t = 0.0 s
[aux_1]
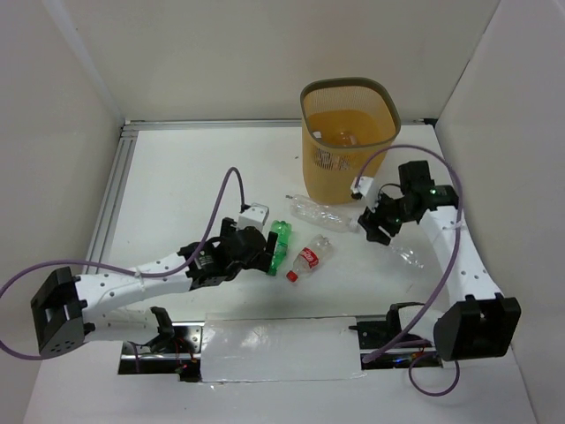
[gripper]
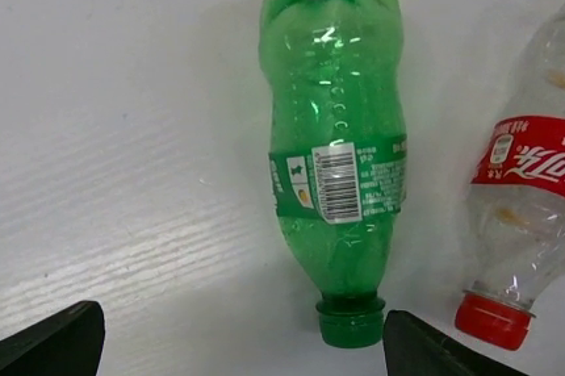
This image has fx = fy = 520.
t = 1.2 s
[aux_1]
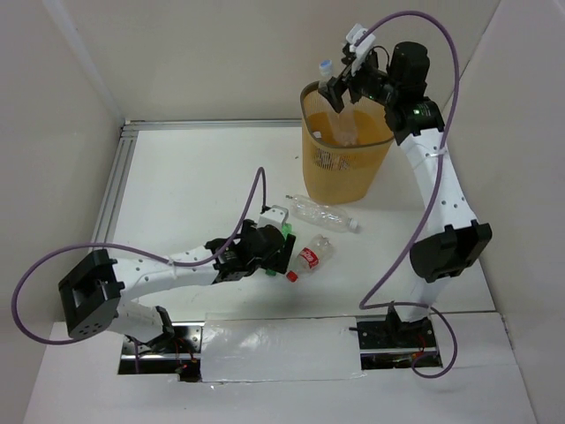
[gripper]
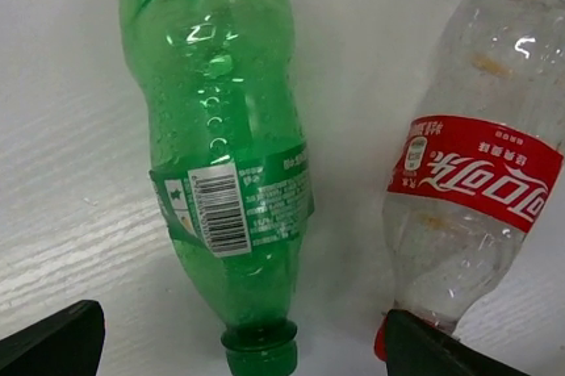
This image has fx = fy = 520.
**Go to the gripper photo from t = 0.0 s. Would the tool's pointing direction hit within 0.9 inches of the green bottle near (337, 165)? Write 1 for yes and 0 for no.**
0

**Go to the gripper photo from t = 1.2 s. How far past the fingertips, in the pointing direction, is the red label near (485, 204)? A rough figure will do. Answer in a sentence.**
Measured along the approach axis, the fingertips are short of the red label near (485, 204) by 2 inches.

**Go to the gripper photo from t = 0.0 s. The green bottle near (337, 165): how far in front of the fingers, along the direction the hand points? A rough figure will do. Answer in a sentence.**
The forward offset of the green bottle near (337, 165) from the gripper's fingertips along the gripper's pointing direction is 3 inches.

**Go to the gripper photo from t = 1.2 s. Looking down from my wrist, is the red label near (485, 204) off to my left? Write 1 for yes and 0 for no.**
0

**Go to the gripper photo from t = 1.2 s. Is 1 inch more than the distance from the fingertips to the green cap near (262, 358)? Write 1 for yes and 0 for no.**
0

